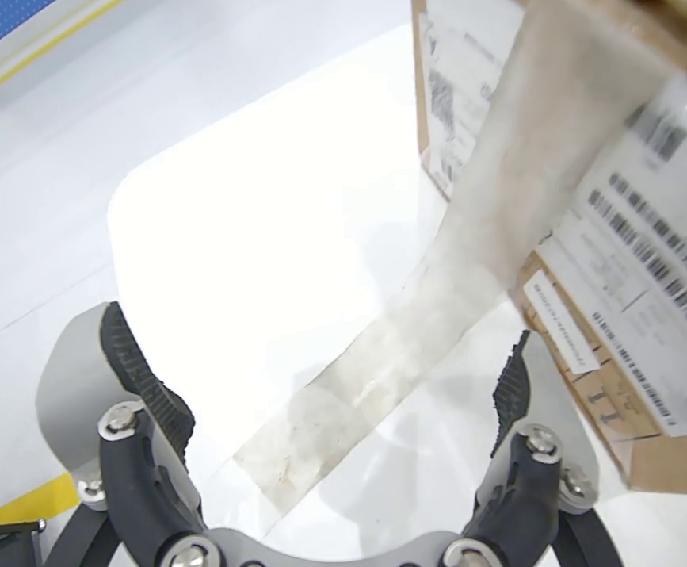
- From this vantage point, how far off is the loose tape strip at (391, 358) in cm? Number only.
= 22.3
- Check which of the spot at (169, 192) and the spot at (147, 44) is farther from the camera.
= spot at (147, 44)
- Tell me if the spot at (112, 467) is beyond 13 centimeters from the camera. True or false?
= False
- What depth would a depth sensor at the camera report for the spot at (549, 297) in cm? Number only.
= 18.2
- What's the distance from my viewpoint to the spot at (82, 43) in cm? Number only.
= 192.9
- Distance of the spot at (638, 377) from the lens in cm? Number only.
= 13.9
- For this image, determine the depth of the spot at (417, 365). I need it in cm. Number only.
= 21.9
